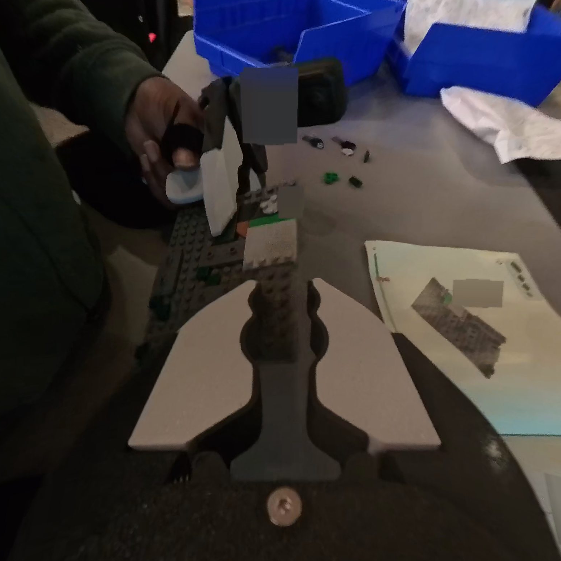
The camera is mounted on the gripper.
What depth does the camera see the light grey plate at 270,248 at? Close to 17.2 cm.
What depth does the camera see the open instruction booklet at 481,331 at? Close to 24.6 cm.
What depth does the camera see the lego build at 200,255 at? Close to 18.9 cm.
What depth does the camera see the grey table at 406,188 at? Close to 38.5 cm.
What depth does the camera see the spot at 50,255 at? Close to 19.2 cm.
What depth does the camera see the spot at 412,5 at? Close to 58.4 cm.
